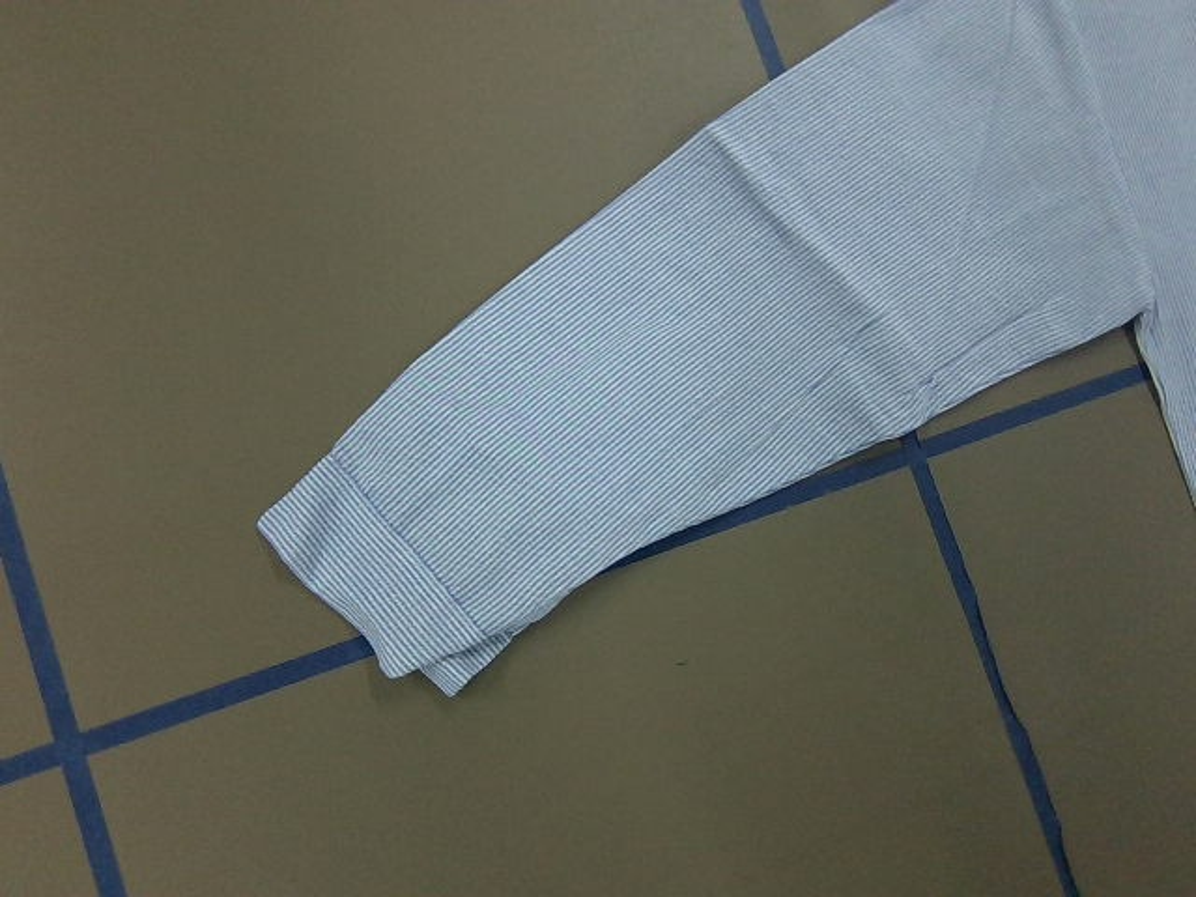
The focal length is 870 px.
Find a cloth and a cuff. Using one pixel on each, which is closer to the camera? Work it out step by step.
Cloth: pixel (953, 197), depth ≈ 45.3 cm
Cuff: pixel (326, 531), depth ≈ 38.0 cm
Comparison: 38.0 < 45.3
Closer to the camera: cuff
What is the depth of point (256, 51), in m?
0.405
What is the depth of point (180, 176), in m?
0.392
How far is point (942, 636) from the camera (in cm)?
42.2
